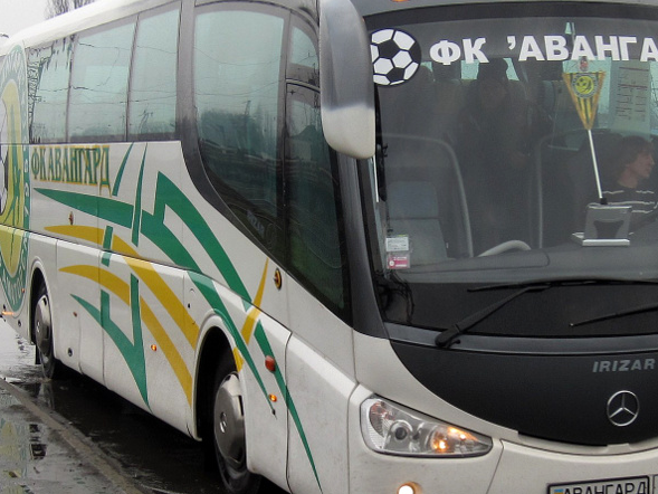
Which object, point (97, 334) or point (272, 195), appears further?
point (97, 334)

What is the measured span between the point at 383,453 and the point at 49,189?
6708mm

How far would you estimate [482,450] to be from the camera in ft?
17.1

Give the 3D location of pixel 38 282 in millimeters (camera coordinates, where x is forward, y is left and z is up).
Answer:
(11861, 2574, -310)

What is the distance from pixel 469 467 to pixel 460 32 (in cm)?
184

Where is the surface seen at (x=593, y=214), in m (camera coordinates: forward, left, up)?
(5.45, -1.11, 0.14)

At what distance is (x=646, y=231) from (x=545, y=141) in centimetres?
57

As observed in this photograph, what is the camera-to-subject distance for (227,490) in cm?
732

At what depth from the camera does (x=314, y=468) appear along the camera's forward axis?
18.7 ft

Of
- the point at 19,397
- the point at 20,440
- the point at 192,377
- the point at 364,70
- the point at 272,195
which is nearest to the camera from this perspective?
the point at 364,70

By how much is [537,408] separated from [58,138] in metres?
6.78

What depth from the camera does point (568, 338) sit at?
524 centimetres

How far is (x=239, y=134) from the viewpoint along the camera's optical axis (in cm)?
682

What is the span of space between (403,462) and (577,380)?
0.76 metres

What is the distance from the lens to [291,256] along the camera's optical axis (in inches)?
238

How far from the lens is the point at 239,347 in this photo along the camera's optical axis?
6716mm

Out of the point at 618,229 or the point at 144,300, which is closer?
the point at 618,229

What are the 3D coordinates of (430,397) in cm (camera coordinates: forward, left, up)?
(519, -40, -60)

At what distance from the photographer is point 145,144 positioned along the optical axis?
8.48 m

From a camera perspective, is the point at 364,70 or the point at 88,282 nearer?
the point at 364,70

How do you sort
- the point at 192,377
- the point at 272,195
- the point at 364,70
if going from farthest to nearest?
the point at 192,377 > the point at 272,195 > the point at 364,70

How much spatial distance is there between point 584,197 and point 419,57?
92cm

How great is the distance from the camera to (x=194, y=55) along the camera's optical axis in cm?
771
